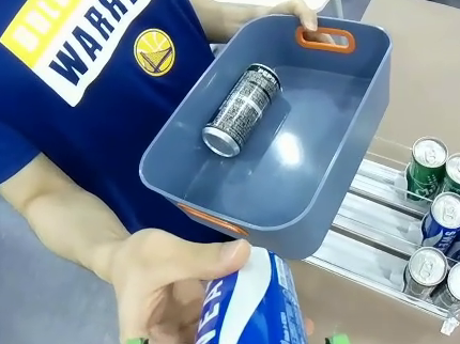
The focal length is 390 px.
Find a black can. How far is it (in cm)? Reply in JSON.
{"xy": [241, 111], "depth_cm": 43.6}
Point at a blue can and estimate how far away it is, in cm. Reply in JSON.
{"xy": [445, 218], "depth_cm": 44.7}
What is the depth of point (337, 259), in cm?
60.9
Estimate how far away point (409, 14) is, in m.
0.760
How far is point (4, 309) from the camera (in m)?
1.924
